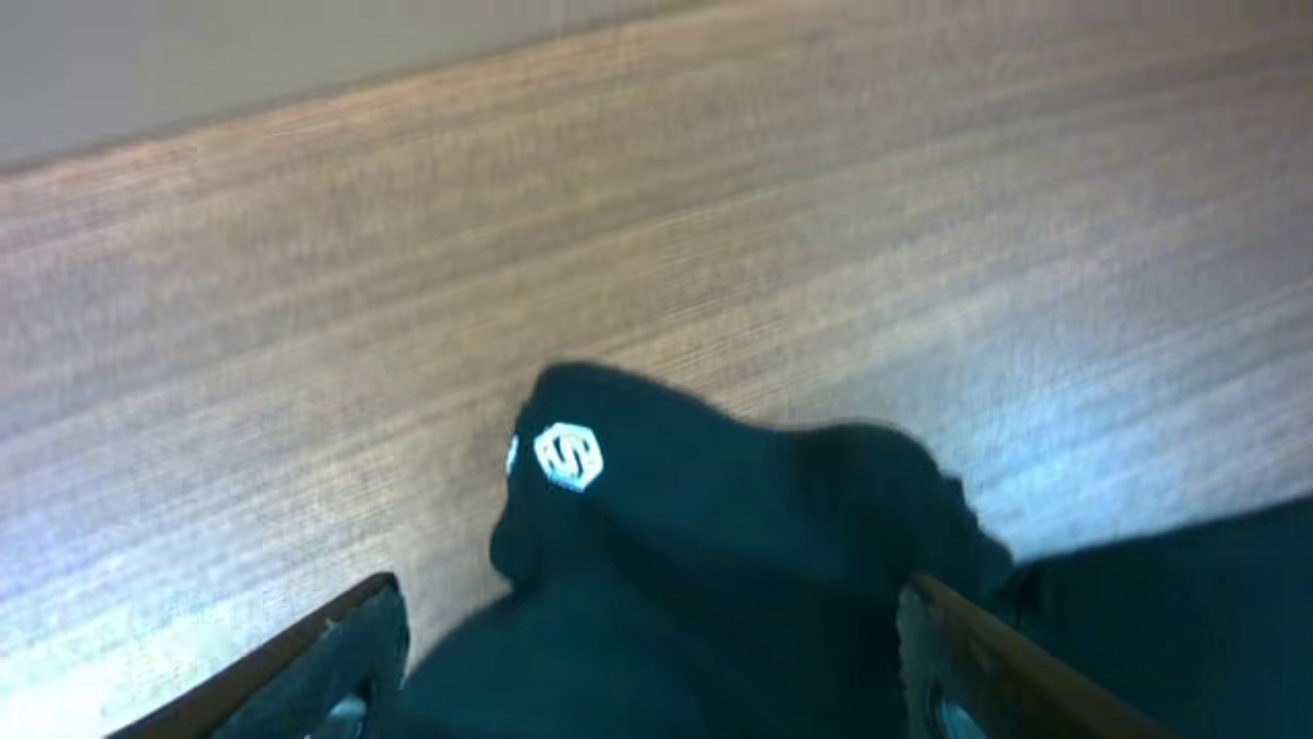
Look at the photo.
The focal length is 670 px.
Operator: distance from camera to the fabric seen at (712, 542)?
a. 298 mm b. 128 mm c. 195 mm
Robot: c
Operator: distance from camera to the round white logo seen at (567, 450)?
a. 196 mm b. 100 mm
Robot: a
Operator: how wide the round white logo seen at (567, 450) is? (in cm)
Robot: 2.0 cm
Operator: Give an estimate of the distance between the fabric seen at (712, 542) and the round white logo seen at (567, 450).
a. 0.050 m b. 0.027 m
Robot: a
